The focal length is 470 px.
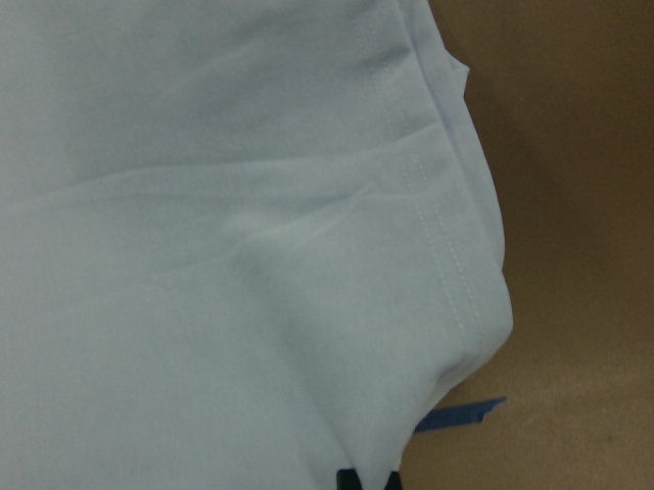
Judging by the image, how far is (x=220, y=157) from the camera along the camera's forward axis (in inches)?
8.53

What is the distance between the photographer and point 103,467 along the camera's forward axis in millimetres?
232

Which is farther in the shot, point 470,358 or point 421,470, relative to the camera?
point 421,470

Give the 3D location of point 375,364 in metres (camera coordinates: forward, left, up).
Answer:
(0.187, -0.019, -0.048)

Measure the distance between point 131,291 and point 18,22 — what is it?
134 millimetres

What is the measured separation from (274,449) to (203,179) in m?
0.13

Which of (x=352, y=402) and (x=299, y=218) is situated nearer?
(x=352, y=402)

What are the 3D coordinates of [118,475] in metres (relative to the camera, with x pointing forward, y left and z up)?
(0.231, 0.103, -0.114)

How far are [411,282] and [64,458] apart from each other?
19.2cm

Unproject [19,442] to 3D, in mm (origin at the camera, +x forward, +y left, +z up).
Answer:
(236, 155, -100)

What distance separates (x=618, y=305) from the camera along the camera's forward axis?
0.20 meters

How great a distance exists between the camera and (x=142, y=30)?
208mm

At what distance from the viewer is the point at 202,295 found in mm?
228

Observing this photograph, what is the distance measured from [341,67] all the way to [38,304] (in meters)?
0.18

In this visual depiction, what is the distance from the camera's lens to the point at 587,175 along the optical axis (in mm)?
197

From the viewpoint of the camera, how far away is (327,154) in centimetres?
21.3

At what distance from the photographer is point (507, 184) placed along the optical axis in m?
0.20

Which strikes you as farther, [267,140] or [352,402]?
[267,140]

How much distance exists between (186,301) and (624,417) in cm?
20.5

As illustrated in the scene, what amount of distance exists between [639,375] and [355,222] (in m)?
0.14

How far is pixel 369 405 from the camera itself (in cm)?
17.4

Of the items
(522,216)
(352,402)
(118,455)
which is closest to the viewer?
(352,402)

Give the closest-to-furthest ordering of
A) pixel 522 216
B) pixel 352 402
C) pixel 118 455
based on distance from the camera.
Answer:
pixel 352 402
pixel 522 216
pixel 118 455
